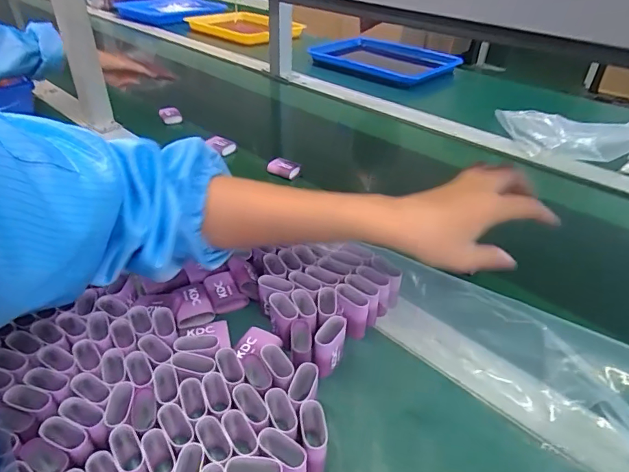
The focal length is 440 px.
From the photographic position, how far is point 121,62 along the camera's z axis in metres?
0.785

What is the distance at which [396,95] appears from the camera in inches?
40.78

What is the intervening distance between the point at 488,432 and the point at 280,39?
3.115ft

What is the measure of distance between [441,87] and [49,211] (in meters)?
1.009

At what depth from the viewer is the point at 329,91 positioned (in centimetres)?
97.2

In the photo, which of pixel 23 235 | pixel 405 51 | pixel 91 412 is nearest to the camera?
pixel 23 235

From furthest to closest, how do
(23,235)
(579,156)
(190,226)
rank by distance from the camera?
1. (579,156)
2. (190,226)
3. (23,235)

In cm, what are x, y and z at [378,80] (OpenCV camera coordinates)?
(14.9, -35.8, 103.6)

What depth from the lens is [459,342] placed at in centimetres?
39.2

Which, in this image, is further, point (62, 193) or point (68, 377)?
point (68, 377)

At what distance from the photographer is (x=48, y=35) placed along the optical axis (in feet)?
2.442

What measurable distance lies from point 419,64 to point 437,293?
0.962 meters

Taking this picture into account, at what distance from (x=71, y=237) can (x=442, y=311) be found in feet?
1.026

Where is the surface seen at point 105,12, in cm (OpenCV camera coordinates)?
(-76.3, -81.7, 162.3)

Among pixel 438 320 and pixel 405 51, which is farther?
pixel 405 51

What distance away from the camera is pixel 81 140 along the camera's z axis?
12.00 inches

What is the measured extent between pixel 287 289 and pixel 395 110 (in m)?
0.607

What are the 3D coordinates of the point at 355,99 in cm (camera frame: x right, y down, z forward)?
(8.5, -28.1, 92.3)

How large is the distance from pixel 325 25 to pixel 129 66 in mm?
678

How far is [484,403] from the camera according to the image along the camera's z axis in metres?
0.342

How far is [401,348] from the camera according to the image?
1.265 feet

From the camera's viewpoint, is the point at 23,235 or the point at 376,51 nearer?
the point at 23,235

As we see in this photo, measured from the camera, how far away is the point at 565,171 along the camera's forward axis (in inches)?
27.08
